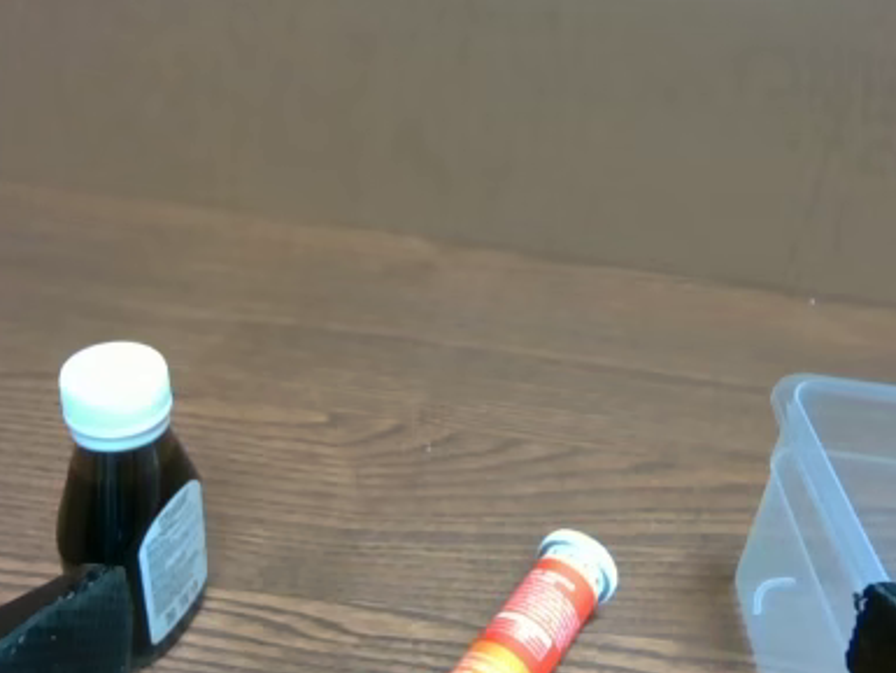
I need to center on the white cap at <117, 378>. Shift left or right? To line up with the white cap at <117, 378>, the gripper must shift left.
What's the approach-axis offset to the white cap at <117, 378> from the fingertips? The forward offset of the white cap at <117, 378> from the gripper's fingertips along the gripper's axis is 11.8 cm.
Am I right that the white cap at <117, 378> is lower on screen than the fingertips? No.
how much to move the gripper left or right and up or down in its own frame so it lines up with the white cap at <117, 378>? The alignment correction needed for the white cap at <117, 378> in gripper coordinates is 10.6 cm left and 3.2 cm down.
